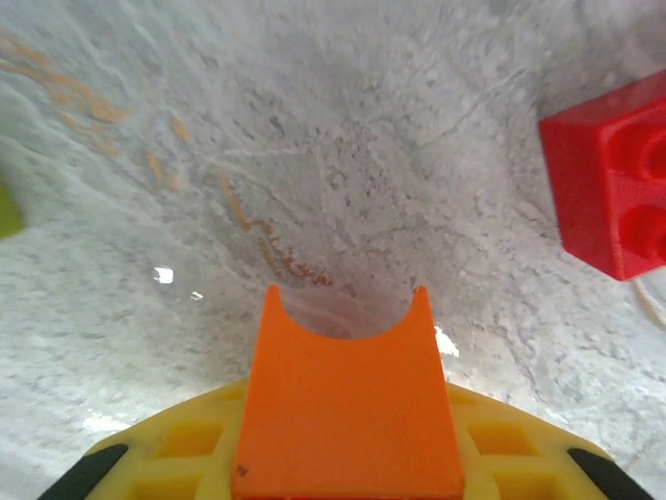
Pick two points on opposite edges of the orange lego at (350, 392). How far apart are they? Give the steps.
Actual span ≈ 3.0 cm
Edge pixels: (248, 392), (445, 392)
Span in the image = 445 − 248 = 197 px
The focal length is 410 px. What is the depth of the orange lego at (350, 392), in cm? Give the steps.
Distance = focal length × actual span ÷ span in the image = 410 × 3.0 ÷ 197 = 6.2 cm
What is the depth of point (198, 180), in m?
0.084
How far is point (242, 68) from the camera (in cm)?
7.7
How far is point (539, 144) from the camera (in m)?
0.087
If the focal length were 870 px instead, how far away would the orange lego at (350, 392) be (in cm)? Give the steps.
Distance = focal length × actual span ÷ span in the image = 870 × 3.0 ÷ 197 = 13.2 cm
